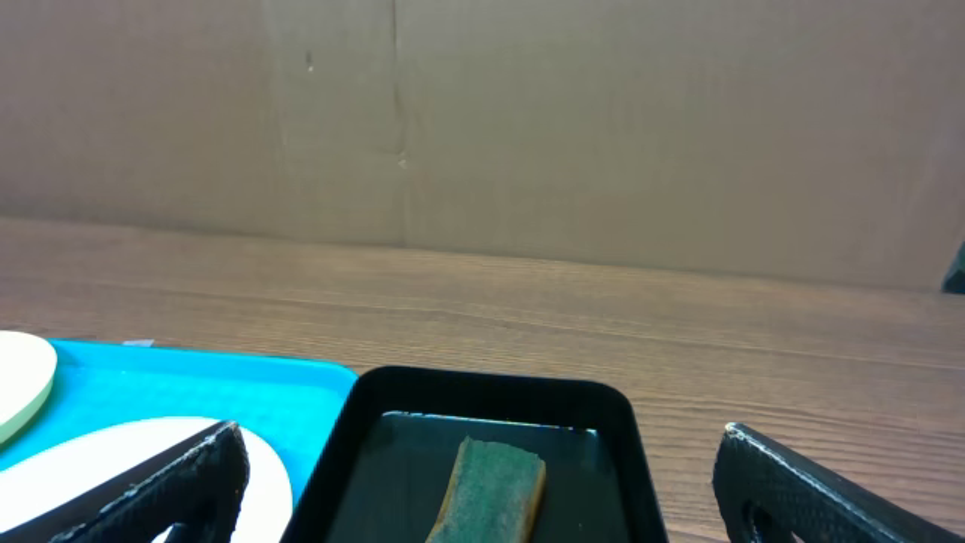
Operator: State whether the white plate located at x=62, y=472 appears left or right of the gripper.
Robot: left
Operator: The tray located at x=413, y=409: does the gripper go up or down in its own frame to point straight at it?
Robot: down
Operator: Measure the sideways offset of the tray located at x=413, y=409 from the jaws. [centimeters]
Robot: left 4.9
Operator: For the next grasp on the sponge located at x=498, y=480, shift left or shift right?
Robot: right
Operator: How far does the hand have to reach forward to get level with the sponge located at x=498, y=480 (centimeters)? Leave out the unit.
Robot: 13.3
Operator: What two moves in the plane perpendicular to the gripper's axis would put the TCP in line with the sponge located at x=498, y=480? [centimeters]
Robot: right 1.1; down 15.6
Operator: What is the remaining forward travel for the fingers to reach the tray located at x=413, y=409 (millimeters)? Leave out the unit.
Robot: 213
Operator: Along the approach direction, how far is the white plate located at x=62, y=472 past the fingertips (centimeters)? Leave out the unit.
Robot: 13.9
